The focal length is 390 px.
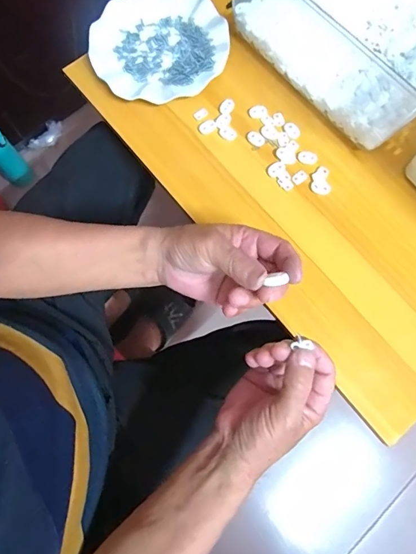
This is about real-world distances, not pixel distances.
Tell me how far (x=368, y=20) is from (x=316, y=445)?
2.935 ft

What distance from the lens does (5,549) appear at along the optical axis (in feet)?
0.815

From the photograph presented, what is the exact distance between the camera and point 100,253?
1.219 ft

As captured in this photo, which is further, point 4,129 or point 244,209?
point 4,129

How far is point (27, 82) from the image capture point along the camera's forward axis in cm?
84.2

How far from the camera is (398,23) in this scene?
20.06 inches

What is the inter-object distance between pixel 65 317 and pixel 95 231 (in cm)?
16.9

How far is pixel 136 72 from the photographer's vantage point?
49.5cm

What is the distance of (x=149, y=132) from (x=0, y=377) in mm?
333

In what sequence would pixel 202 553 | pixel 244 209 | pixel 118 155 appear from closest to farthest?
pixel 202 553 → pixel 244 209 → pixel 118 155

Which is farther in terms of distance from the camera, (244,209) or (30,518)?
(244,209)

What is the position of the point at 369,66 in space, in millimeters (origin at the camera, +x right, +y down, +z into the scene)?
(212, -280, 505)

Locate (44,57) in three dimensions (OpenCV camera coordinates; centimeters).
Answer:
(-37.1, -50.1, 81.6)

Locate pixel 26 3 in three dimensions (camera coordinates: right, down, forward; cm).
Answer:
(-35.7, -54.0, 69.1)

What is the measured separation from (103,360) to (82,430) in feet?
0.445

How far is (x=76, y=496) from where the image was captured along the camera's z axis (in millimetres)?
379

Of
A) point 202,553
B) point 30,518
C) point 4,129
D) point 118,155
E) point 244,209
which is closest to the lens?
point 30,518

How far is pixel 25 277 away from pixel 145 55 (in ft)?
1.131

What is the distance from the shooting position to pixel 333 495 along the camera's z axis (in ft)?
3.076

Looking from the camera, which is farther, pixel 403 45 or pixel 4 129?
pixel 4 129

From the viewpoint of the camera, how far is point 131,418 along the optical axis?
0.484m

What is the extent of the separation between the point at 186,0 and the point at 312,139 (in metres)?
0.266

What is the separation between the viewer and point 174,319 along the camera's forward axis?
88.7 cm
